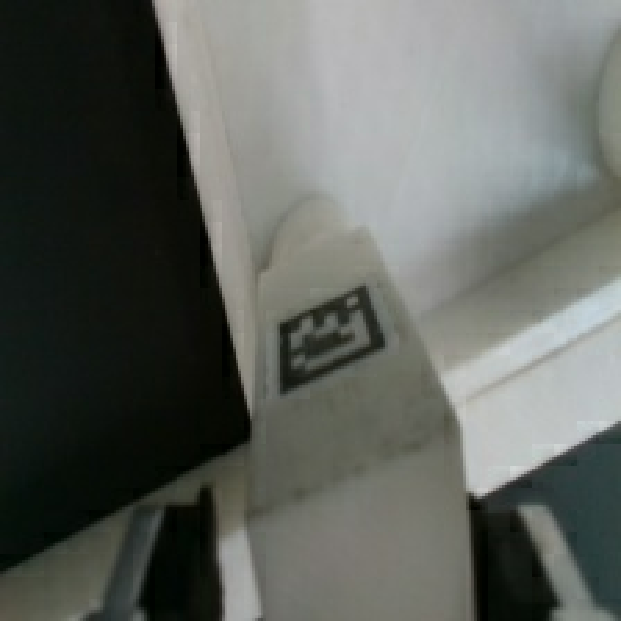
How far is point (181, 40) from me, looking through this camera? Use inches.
4.1
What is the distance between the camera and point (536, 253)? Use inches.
6.0
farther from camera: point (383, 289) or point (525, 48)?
point (525, 48)
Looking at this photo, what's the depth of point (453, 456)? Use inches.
2.4
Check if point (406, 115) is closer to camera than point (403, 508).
No.
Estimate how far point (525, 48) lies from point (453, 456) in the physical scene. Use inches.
4.2
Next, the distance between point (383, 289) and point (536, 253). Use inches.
3.4
